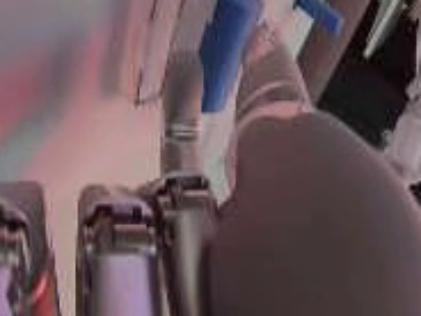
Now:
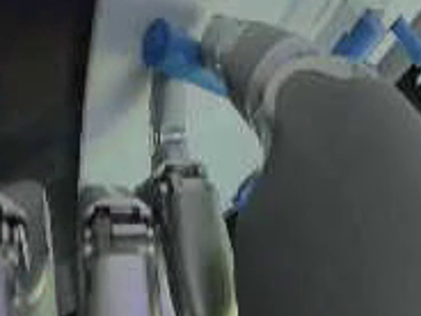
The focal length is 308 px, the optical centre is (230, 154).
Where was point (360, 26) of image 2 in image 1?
[221, 5]
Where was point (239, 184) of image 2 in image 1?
hidden
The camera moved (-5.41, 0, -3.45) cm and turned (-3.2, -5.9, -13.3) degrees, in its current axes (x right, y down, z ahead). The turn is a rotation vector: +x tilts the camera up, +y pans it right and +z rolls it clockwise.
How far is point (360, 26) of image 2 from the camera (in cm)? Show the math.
Match in image 1: (221, 5)
Lens distortion: too large to triangulate
Depth: about 17.4 cm
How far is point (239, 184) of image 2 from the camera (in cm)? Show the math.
Match in image 1: hidden, so can't triangulate
Depth: about 37.2 cm
